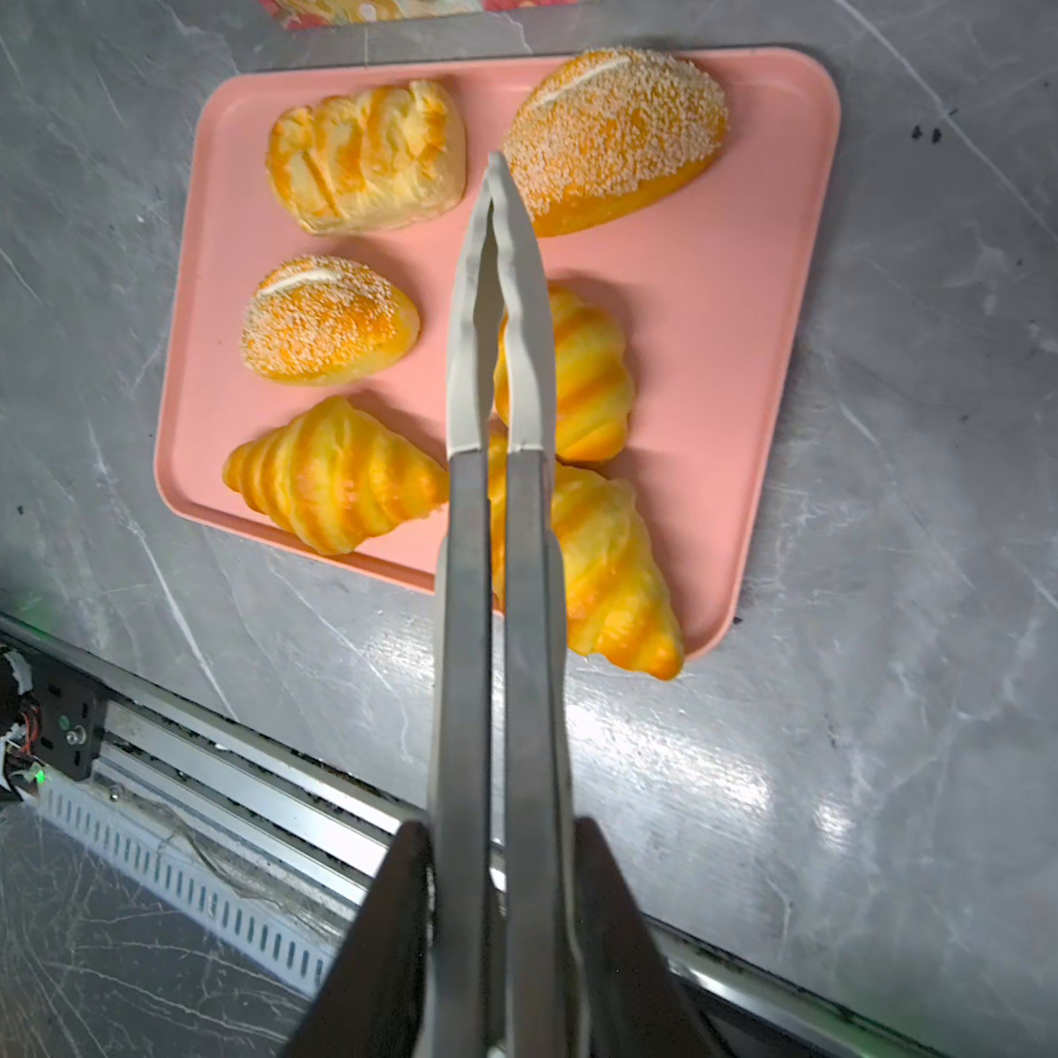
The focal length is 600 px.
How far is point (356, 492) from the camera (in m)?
0.32
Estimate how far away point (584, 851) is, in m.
0.09
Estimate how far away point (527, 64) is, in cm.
31.0
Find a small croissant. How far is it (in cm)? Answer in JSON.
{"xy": [592, 376], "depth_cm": 27.2}
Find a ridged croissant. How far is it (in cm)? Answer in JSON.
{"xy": [333, 475], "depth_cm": 32.0}
